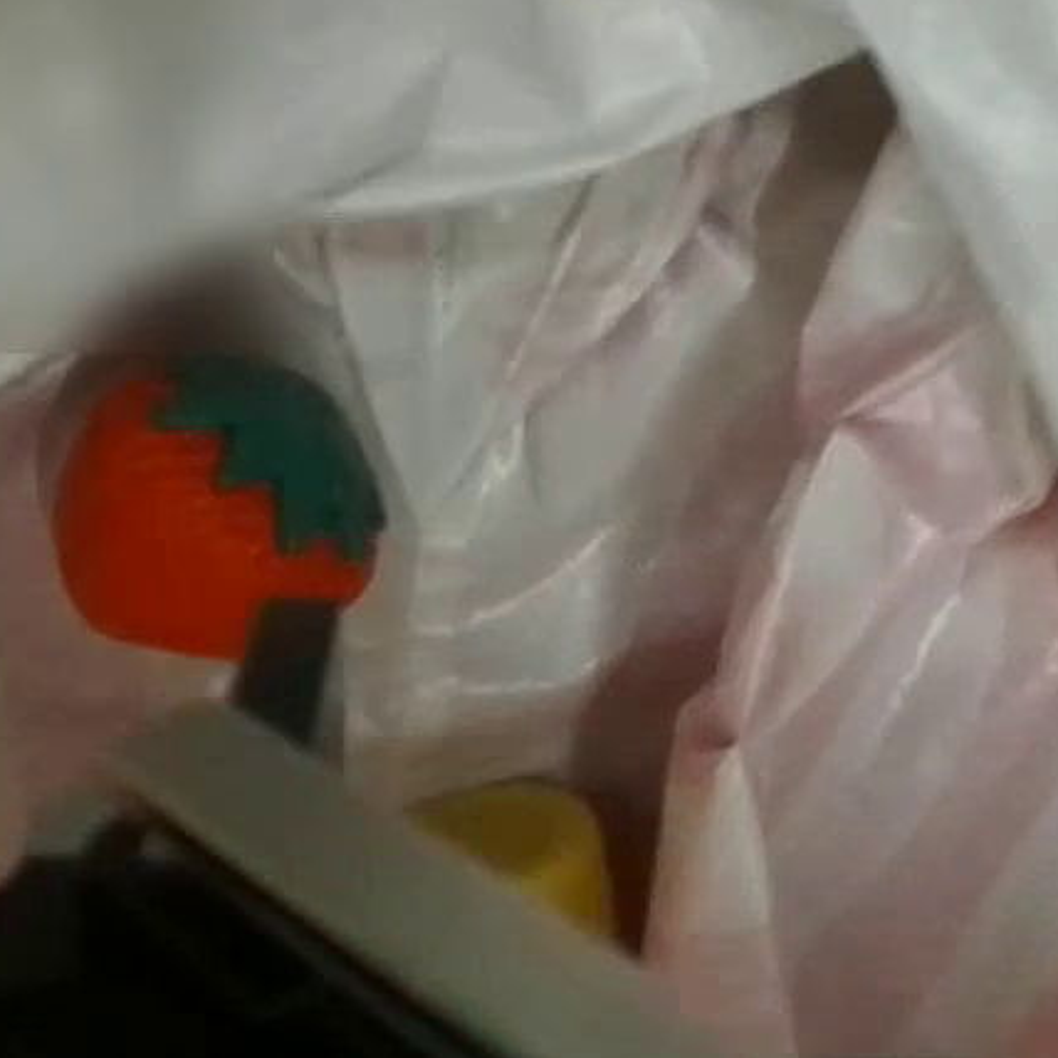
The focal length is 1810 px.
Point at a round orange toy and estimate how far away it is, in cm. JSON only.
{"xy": [213, 503], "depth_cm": 24.6}
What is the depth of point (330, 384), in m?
0.268
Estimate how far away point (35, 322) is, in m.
0.258
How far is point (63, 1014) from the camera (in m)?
0.108
